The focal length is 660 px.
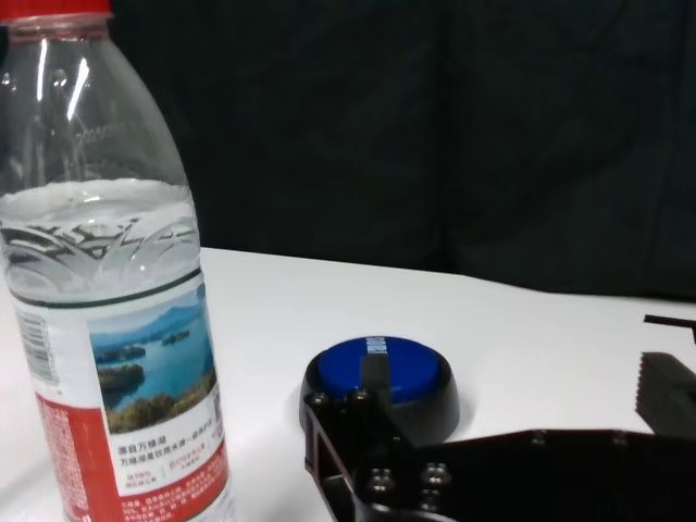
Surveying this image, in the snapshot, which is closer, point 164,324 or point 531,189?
point 164,324

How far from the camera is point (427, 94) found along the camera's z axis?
0.540m

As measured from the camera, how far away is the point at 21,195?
19.1 centimetres

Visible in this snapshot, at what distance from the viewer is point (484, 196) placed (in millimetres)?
543

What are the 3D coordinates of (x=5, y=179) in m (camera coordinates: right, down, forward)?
(-0.102, -0.026, 0.193)

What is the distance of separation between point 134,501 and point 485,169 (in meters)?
0.392

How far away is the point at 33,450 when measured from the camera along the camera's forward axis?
0.344 metres

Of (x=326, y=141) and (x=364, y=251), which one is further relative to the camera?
(x=364, y=251)

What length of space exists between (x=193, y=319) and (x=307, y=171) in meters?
0.385

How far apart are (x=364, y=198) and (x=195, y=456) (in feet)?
1.257

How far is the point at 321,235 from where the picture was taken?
0.615 metres

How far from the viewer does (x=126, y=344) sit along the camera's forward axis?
0.204m

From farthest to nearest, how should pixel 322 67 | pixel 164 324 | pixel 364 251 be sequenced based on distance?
pixel 364 251 > pixel 322 67 > pixel 164 324

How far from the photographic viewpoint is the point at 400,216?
0.588m

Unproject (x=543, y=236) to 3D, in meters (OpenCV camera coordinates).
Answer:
(0.147, -0.027, 0.524)

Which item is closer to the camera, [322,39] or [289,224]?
[322,39]

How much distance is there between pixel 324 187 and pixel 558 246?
20.9 cm

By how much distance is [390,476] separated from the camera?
107 millimetres

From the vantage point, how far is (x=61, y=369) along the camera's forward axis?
0.206m

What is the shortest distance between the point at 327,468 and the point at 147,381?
0.090 m

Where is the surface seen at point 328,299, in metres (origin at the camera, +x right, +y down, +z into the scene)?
(-0.024, 0.024, 0.532)

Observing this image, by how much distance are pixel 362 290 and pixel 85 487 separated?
345mm

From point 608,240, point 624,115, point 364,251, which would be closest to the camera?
point 624,115
